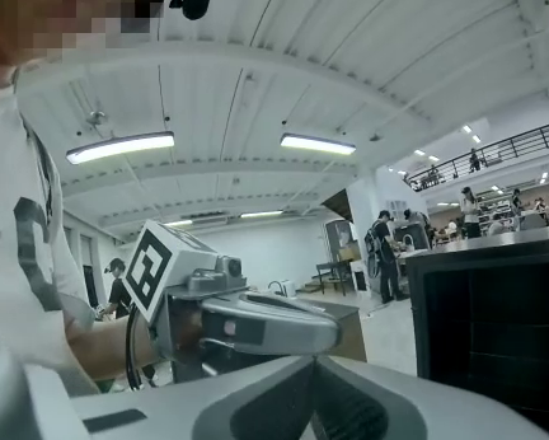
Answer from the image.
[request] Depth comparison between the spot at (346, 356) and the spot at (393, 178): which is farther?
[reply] The spot at (393, 178)
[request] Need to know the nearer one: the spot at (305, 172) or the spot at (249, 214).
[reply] The spot at (305, 172)
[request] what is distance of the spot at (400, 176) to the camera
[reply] 4.25 m
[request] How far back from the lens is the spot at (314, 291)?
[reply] 4.51 m
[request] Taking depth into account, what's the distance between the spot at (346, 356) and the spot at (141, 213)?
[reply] 4.86 m
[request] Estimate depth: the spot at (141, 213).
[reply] 4.17 m
